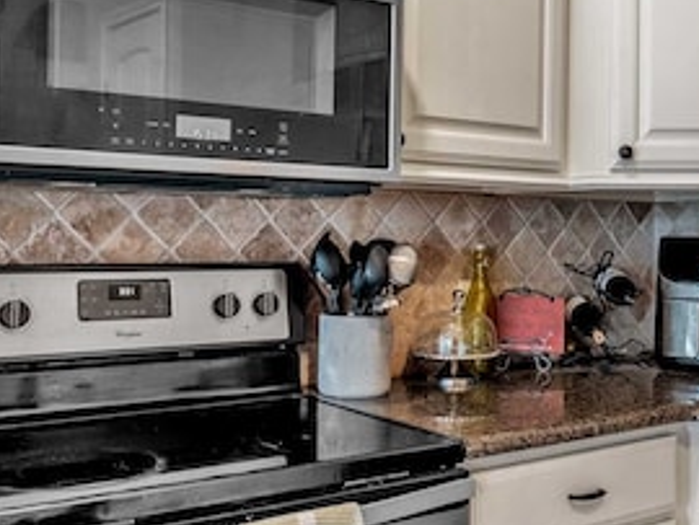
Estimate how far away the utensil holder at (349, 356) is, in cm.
187.5
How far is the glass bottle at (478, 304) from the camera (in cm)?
224.8
